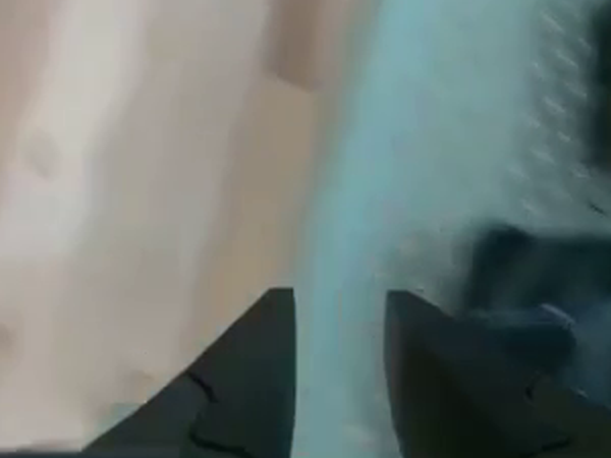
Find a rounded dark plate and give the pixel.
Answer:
[573,312]

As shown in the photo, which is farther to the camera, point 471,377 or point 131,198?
point 131,198

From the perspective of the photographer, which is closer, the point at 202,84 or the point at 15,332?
the point at 15,332

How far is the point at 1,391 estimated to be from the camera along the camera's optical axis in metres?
0.264

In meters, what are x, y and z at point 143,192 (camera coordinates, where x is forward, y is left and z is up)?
(0.294, 0.073, 0.017)

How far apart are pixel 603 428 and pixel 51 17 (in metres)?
0.276

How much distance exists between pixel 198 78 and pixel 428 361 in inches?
9.78

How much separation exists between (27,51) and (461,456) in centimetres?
25.8

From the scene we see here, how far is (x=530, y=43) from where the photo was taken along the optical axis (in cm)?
18.5

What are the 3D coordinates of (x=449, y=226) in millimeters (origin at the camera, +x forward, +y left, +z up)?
(167, -35, 1)

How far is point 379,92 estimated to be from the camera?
165 millimetres

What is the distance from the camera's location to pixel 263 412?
2.78 inches

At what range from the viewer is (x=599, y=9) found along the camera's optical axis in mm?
196

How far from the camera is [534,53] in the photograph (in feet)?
0.607

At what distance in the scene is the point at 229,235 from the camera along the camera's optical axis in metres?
0.313

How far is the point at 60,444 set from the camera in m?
0.275

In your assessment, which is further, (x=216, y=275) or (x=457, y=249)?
(x=216, y=275)
